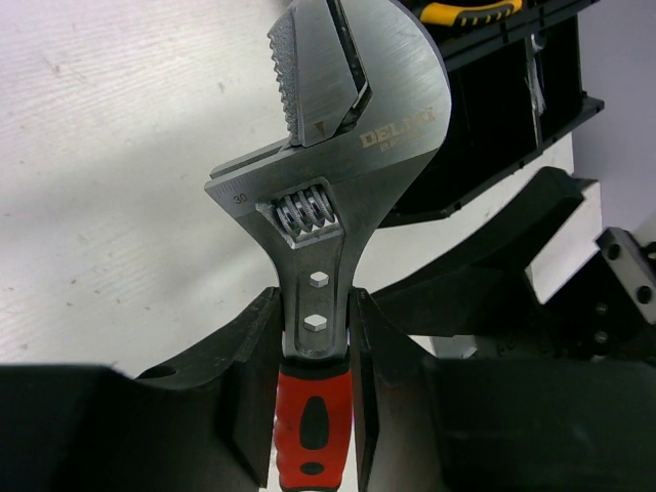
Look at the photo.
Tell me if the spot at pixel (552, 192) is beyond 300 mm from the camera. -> No
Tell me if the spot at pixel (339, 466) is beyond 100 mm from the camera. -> Yes
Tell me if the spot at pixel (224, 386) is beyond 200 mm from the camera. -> No
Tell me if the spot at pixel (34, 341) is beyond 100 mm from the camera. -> Yes
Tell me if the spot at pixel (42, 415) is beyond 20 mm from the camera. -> Yes
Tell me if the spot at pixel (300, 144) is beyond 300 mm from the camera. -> No
